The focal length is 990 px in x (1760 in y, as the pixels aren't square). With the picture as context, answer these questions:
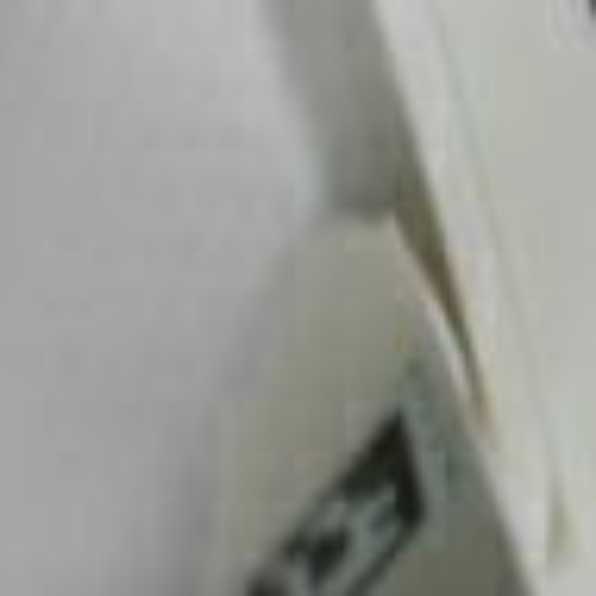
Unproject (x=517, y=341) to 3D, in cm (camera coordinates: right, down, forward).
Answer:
(3.4, 0.4, 15.2)

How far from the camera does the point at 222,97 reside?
6.80 inches

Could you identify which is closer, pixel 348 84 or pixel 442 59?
pixel 442 59

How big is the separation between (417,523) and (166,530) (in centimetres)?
9.5

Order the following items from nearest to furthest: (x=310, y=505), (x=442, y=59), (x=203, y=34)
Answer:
(x=310, y=505) → (x=442, y=59) → (x=203, y=34)

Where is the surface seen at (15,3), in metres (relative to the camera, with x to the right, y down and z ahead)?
(-0.045, -0.027, 0.170)

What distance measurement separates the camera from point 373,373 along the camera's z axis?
11.8 cm

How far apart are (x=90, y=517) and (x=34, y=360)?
0.72 inches

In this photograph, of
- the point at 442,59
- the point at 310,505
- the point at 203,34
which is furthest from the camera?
the point at 203,34

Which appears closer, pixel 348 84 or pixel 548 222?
pixel 548 222

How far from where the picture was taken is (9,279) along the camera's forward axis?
17.5 centimetres

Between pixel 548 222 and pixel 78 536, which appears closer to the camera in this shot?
pixel 548 222

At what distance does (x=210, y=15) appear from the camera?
0.17 m

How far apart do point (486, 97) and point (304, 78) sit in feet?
0.12

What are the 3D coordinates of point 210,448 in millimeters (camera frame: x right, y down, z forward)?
(-16, 15, 181)

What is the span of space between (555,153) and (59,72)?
82 mm

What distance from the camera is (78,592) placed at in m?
0.18

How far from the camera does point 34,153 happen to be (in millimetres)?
173

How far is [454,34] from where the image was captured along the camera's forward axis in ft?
0.48

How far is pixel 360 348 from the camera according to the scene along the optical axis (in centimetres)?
12.3

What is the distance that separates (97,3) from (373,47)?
46mm

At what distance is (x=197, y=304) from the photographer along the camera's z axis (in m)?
0.18

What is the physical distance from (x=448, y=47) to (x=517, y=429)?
3.5cm
